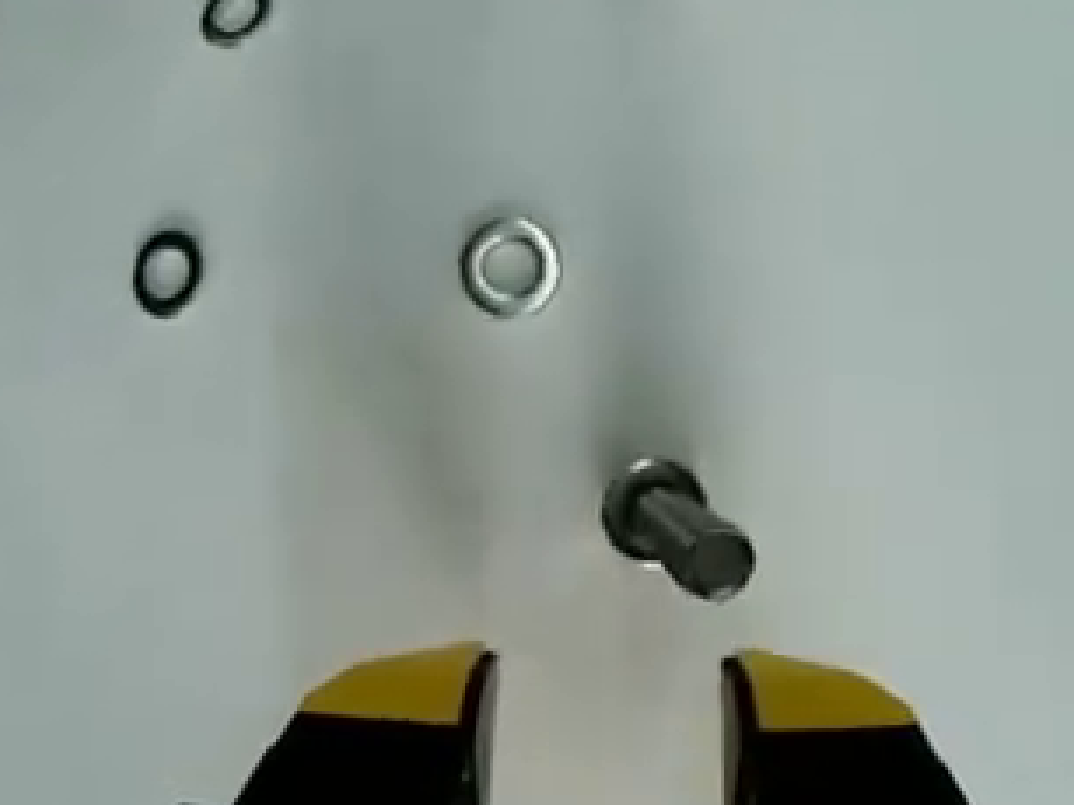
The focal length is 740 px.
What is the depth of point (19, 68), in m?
0.150
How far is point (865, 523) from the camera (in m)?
0.135
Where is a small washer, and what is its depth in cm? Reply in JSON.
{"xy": [516, 267], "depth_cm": 14.2}
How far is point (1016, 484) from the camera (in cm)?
13.6
